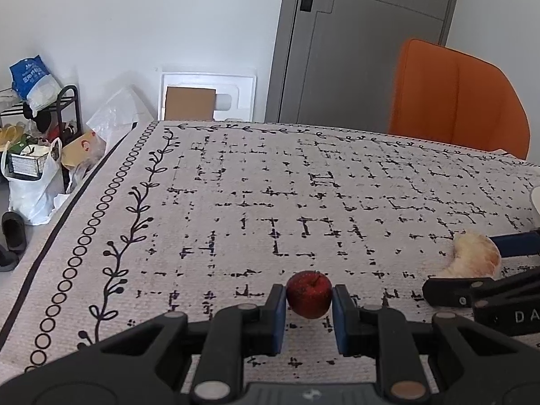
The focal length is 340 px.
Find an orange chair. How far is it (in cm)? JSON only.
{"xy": [458, 102], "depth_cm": 77.3}
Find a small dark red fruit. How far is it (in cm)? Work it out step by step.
Pixel: (309, 293)
Opposite edges: (309, 270), (309, 319)
Size in pixels = 319 − 270 = 49 px
True size ≈ 2.2 cm
Distance from the camera = focal length × true size ÷ size in pixels = 340 × 2.2 ÷ 49 = 15.3 cm
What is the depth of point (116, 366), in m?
0.060
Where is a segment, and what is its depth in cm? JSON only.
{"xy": [474, 255], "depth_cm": 23.2}
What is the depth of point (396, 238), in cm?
25.9
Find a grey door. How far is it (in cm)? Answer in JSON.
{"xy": [368, 16], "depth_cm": 141.6}
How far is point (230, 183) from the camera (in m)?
0.292
